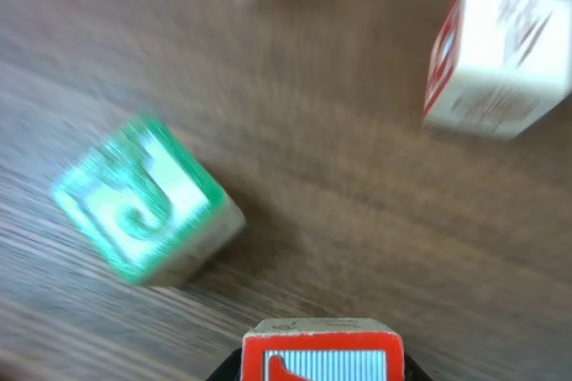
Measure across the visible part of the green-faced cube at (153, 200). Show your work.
Actual span ≈ 3.0 cm
Edge pixels: (99, 250), (196, 162)
Span in the image = √((196 − 99)² + (250 − 162)²) = 131 px
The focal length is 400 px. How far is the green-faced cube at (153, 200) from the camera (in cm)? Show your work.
Distance = focal length × actual span / span in the image = 400 × 3.0 / 131 = 9.2 cm
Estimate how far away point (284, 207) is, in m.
0.124
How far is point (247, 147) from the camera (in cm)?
12.6
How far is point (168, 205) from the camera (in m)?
0.091
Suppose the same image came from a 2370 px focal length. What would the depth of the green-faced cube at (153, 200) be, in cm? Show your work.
Distance = focal length × actual span / span in the image = 2370 × 3.0 / 131 = 54.3 cm
